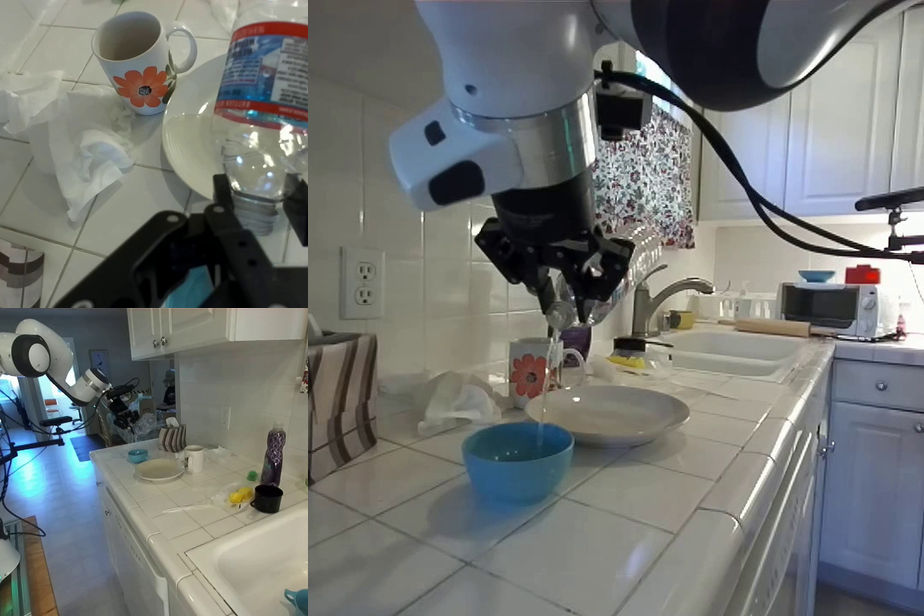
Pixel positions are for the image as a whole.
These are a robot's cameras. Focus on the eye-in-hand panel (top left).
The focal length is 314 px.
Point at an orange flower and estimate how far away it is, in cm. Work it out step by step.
Position in the image: (157, 88)
Edges: (119, 93), (163, 84)
Span in the image = sqrt((163 - 119)^2 + (93 - 84)^2) = 45 px
Real span ≈ 5.4 cm
Depth = focal length * real span / span in the image = 314 * 5.4 / 45 = 37.7 cm
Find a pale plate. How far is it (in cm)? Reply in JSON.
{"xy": [187, 145], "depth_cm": 36.6}
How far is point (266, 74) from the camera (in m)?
0.137
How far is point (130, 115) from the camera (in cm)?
40.9
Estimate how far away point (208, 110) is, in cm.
39.7
